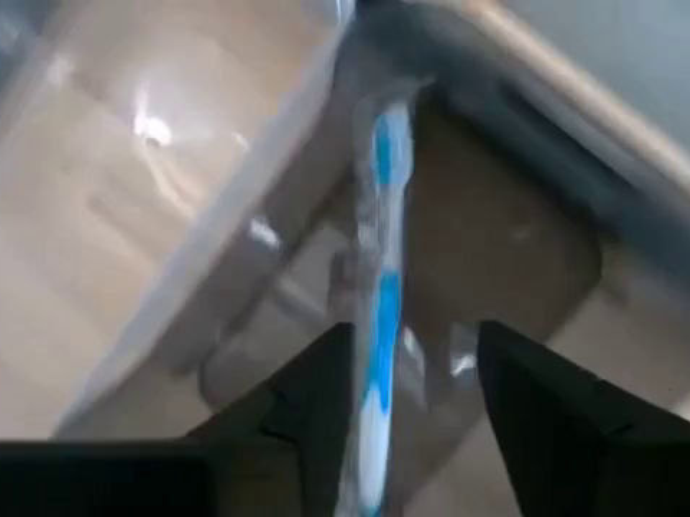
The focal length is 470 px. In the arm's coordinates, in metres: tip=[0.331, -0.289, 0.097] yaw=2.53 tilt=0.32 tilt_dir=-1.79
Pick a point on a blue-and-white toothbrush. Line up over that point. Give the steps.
Blue-and-white toothbrush: pixel (390, 198)
Going straight down, the gripper lands at: (429, 287)
Offset right in the picture ≈ -0.017 m
Offset up in the picture ≈ 0.038 m
Picture right, in the arm's axes = (cos(yaw), sin(yaw)) = (cos(2.53), sin(2.53)) = (-0.819, 0.574)
Picture up, in the arm's axes = (-sin(yaw), cos(yaw)) = (-0.574, -0.819)
Move = offset right × picture right + offset up × picture up = -0.017 × (-0.819, 0.574) + 0.038 × (-0.574, -0.819) = (-0.008, -0.041) m
New position = tip + move = (0.331, -0.289) + (-0.008, -0.041) = (0.323, -0.330) m
Distance to move = √((-0.008)² + (-0.041)²) = 0.042 m
Lined up to begin with (within 0.02 m)? 0.042 ≥ 0.02, so no
